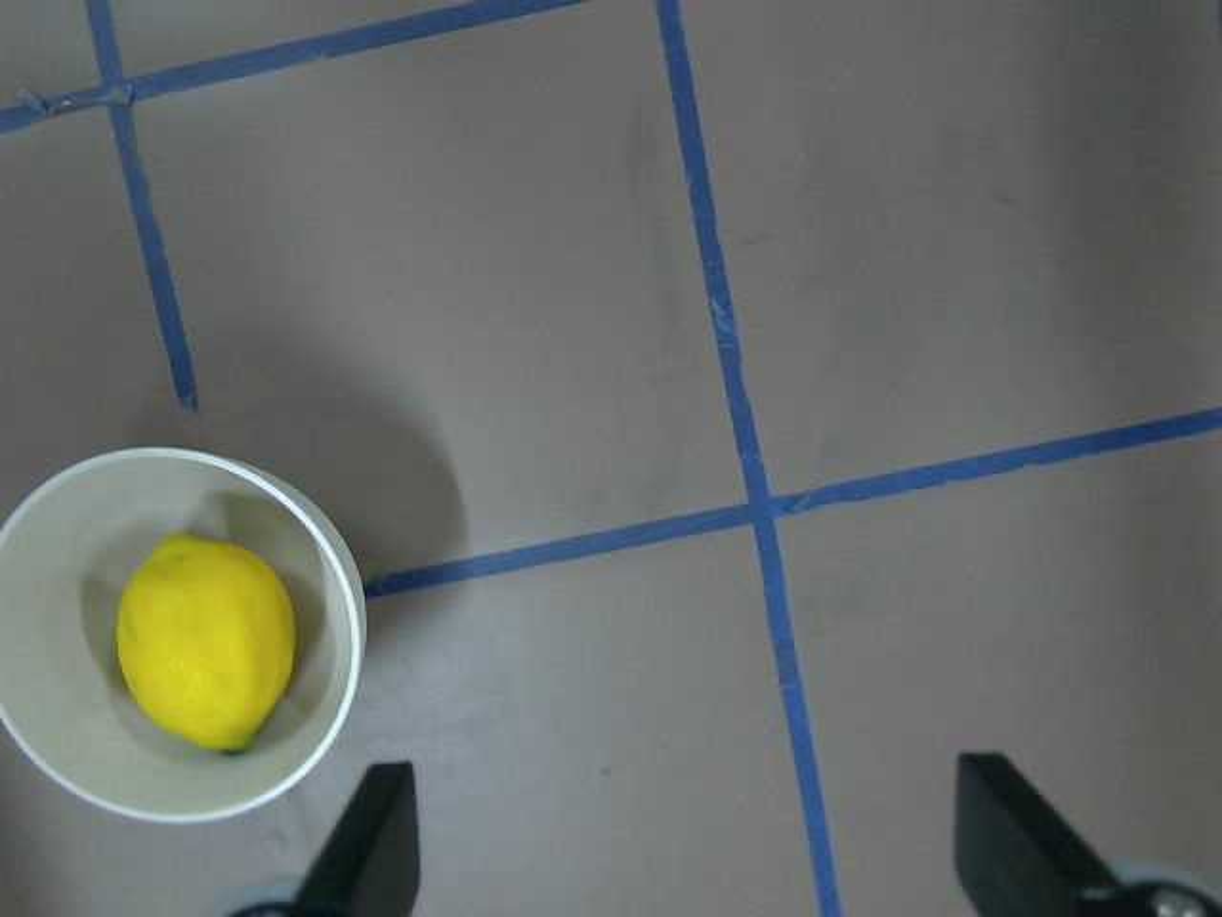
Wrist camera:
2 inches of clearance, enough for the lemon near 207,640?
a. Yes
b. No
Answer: b
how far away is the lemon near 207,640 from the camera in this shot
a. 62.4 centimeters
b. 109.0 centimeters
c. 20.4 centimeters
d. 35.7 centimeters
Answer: d
